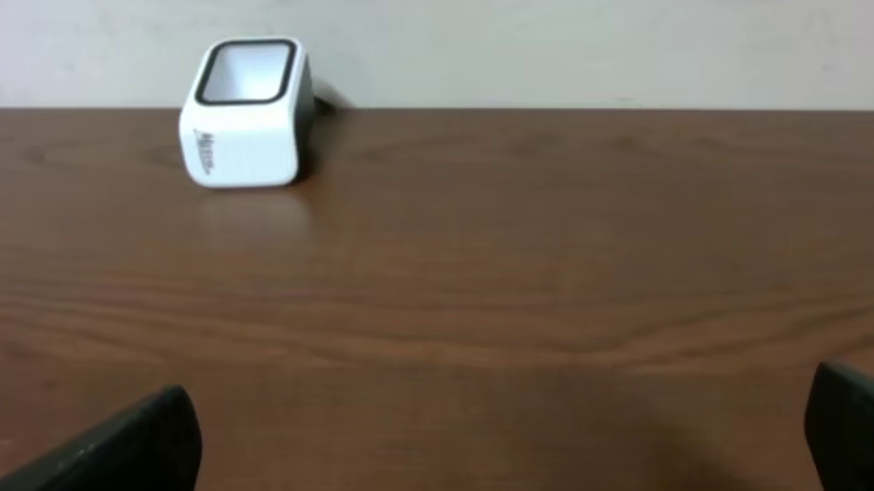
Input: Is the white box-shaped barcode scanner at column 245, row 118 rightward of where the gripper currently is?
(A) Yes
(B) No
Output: (B) No
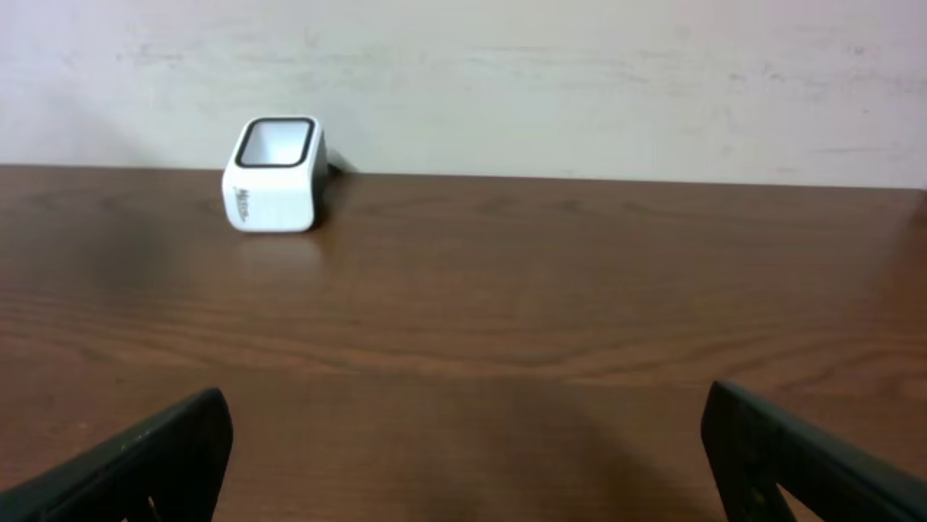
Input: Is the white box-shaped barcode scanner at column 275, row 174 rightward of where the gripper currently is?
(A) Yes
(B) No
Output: (B) No
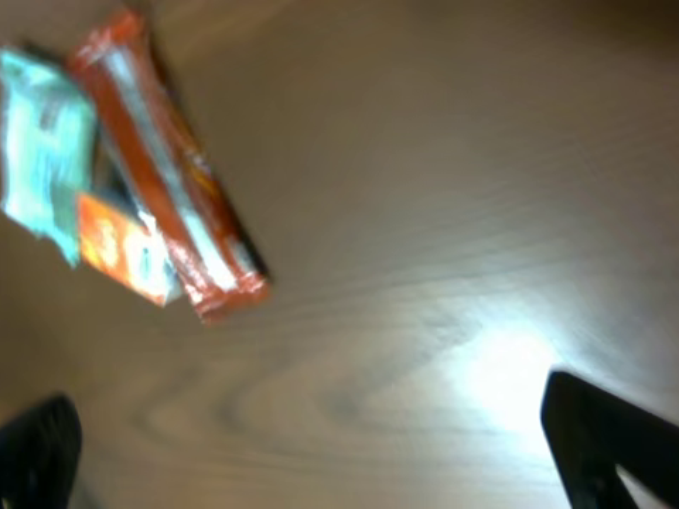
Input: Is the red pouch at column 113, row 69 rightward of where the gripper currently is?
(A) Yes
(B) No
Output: (B) No
